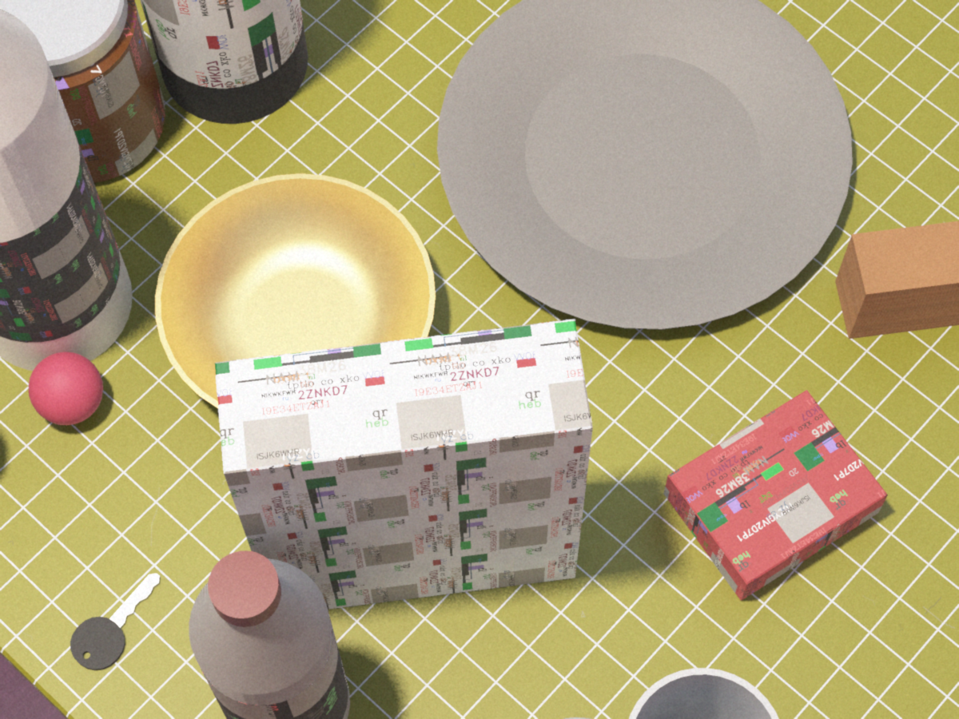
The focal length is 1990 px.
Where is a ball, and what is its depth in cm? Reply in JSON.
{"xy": [65, 388], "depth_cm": 106.1}
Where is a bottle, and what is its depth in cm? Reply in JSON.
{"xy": [268, 641], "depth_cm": 86.7}
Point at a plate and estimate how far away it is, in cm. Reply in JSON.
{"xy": [645, 156], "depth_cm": 115.5}
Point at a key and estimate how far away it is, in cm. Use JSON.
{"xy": [107, 631], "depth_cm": 104.3}
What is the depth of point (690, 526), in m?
1.059
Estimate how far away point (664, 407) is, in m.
1.095
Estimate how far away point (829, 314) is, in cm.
111.8
